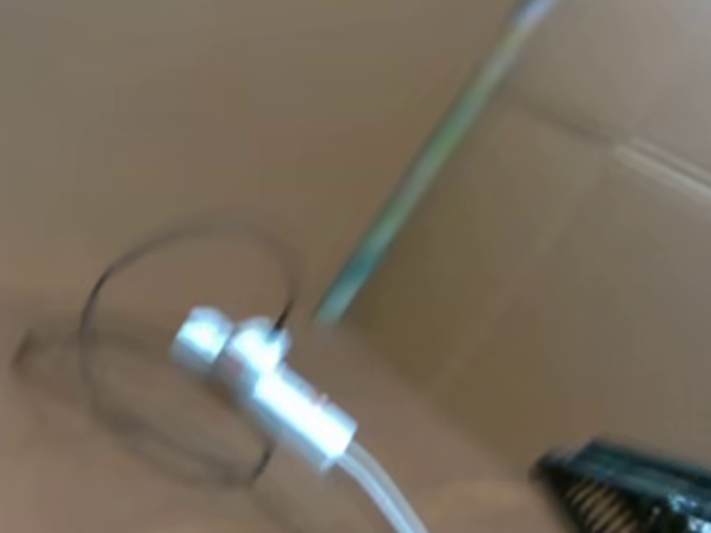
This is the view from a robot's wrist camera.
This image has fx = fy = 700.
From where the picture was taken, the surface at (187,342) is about 68.8 cm away.
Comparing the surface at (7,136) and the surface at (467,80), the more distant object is the surface at (467,80).
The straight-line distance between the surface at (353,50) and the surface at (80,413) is 58.5 cm.
